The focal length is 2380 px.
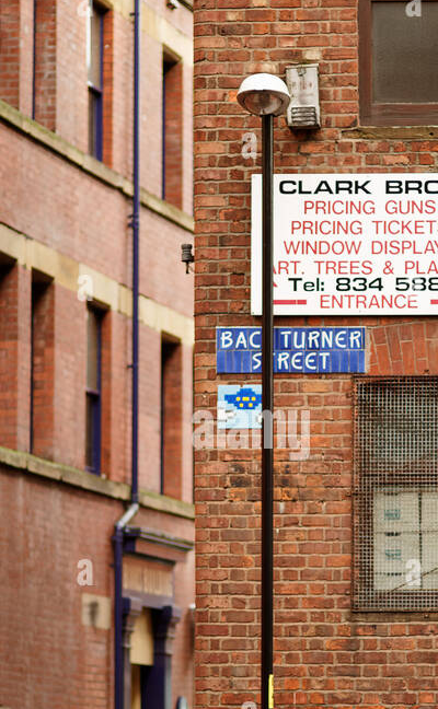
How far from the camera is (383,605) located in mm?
17629

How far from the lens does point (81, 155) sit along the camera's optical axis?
30.5m

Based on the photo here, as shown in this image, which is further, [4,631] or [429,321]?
[4,631]

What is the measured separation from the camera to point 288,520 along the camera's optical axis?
17719 mm

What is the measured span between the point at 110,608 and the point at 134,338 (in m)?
3.77

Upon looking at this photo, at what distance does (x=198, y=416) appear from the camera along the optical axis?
17.8 meters

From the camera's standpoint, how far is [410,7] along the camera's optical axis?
18512 millimetres

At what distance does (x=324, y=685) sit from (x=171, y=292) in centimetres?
1724

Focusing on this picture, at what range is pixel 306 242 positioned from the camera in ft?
58.9

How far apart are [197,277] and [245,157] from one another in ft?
3.27

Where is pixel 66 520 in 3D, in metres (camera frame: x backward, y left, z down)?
(-29.58, 1.90, 2.06)

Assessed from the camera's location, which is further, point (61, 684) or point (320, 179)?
point (61, 684)

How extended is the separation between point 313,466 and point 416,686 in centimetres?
181

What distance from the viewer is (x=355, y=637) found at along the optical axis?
17.6 metres

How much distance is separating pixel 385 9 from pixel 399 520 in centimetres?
397

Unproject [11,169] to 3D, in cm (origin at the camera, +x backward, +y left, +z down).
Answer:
(-2816, 244, -218)

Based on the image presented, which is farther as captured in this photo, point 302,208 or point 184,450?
point 184,450

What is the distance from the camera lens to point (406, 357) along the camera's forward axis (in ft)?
58.7

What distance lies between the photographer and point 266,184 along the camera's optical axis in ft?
57.3

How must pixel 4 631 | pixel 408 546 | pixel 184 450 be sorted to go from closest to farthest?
pixel 408 546, pixel 4 631, pixel 184 450

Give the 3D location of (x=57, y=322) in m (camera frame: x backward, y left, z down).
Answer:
(-29.52, 2.00, -0.40)

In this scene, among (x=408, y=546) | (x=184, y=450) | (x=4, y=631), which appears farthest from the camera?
(x=184, y=450)

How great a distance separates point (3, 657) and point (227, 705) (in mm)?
9898
